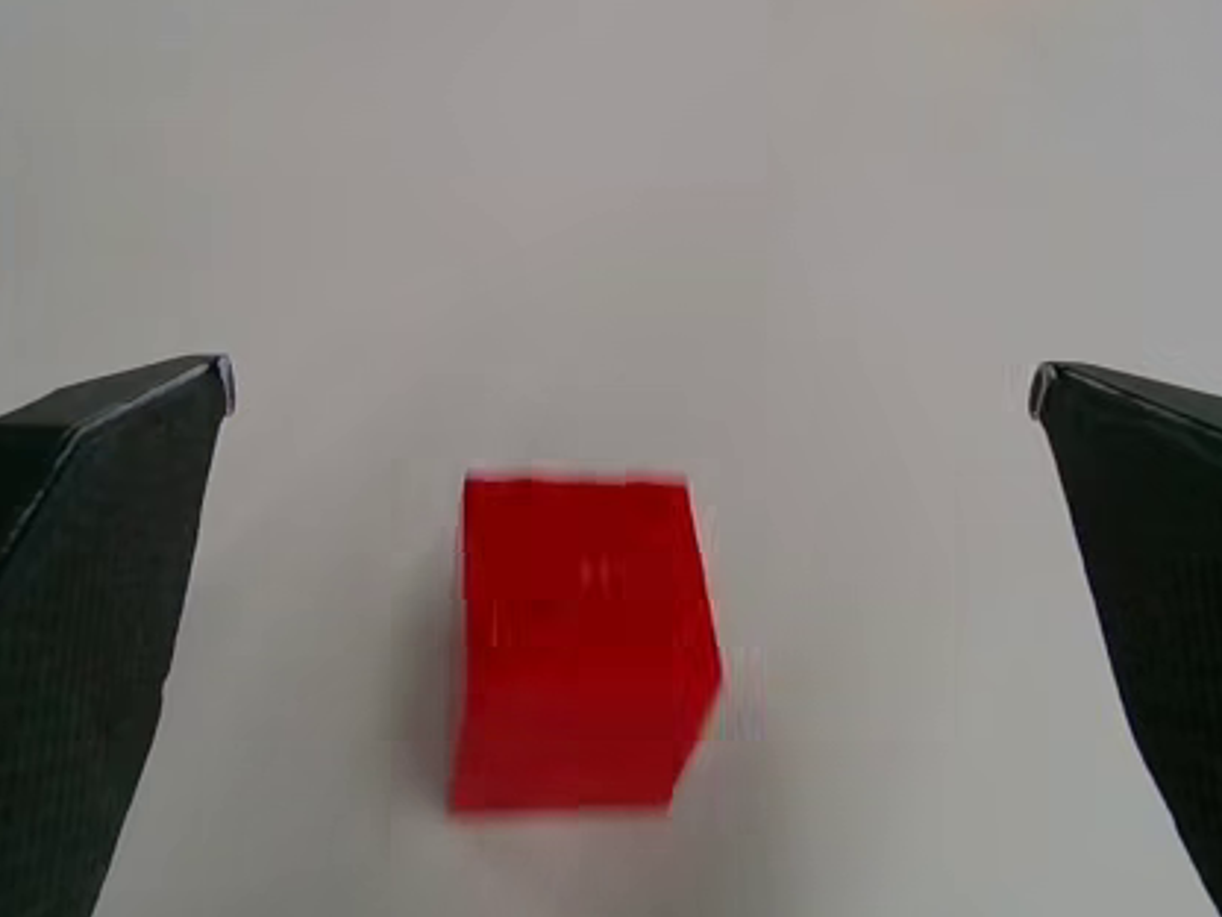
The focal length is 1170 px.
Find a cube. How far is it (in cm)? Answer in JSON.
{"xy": [588, 627], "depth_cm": 14.2}
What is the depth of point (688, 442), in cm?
20.8
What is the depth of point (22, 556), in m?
0.064
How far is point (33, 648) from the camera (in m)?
0.065
